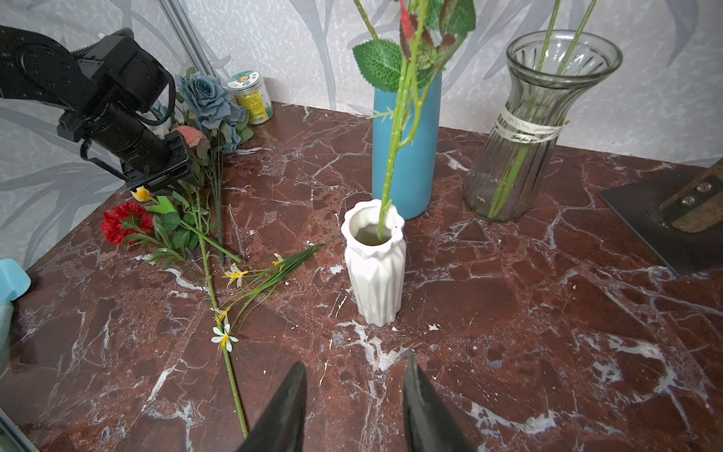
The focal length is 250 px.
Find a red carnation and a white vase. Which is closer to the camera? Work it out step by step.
Red carnation: at (125, 223), depth ≈ 46.0 cm
White vase: at (375, 266), depth ≈ 21.7 cm
Comparison: 21.7 < 46.0
Closer to the camera: white vase
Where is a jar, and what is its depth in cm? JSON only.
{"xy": [250, 98], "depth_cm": 59.3}
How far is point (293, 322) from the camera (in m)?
0.359
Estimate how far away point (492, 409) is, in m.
0.281
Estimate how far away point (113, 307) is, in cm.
40.6
